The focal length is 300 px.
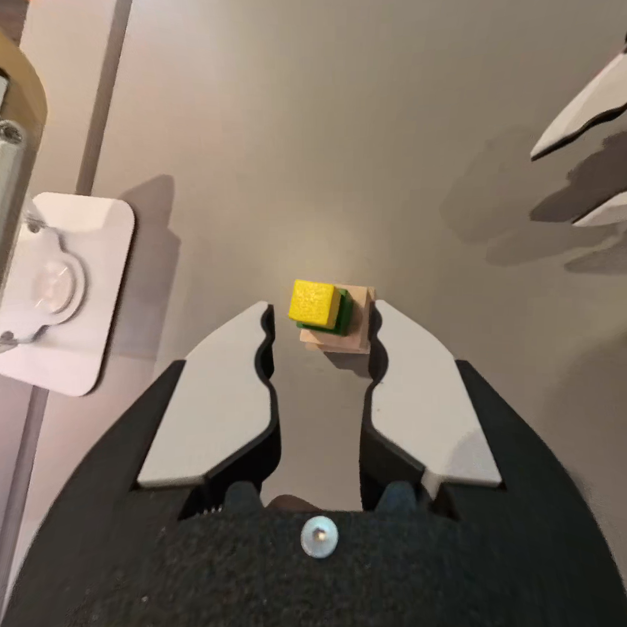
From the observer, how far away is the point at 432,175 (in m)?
0.274

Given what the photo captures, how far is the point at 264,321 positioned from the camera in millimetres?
113

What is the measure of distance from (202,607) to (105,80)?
0.539 m

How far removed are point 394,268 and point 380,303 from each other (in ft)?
0.529

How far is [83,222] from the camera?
14.60 inches

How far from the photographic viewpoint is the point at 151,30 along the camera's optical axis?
0.386 m

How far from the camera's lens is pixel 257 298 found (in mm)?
304

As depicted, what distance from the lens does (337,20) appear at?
0.320 m

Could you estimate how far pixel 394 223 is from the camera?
0.277 m

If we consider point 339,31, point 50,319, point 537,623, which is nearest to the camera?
point 537,623

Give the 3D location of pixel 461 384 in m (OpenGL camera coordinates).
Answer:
(0.041, -0.020, -0.082)

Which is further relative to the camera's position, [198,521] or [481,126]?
[481,126]

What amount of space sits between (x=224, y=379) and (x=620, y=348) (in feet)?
0.946

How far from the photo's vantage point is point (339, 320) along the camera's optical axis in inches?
6.49

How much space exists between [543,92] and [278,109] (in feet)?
0.793

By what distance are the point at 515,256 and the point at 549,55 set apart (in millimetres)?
176

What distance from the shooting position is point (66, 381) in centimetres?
34.7

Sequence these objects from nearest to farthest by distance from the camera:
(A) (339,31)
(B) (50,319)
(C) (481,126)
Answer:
(C) (481,126) → (A) (339,31) → (B) (50,319)

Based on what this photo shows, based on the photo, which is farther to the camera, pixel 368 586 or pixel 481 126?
pixel 481 126

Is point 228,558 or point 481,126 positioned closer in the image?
point 228,558

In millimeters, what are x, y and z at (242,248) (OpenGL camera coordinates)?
(-72, 66, -315)

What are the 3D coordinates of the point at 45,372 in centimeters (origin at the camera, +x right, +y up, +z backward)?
(-30.7, -6.9, -35.6)

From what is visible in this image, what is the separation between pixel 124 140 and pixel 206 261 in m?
0.193
